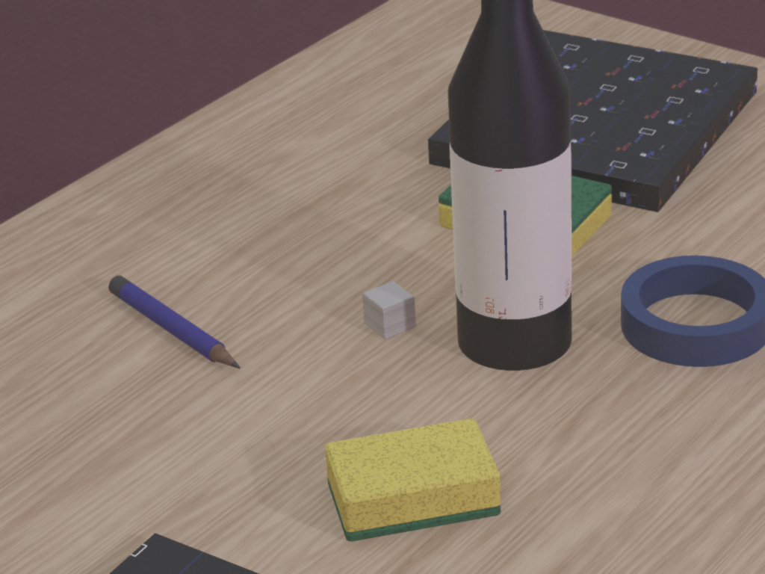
> Find the depth of the sponge at column 412, row 479. Round it.
About 1.2 metres.
> Is it the case that the spot at pixel column 708, row 128 lies farther from the camera than the spot at pixel column 725, row 357? Answer yes or no.
Yes.
> how far past the spot at pixel column 489, row 362 is the spot at pixel column 184, row 54, depth-wise
Round it.
About 2.2 metres.
> For the spot at pixel column 743, row 42 and the spot at pixel column 620, row 125, whose distance to the camera is larger?
The spot at pixel column 743, row 42.
> Guess how far the block at column 389, row 309 is from the lens. Round it.
About 1.4 metres.
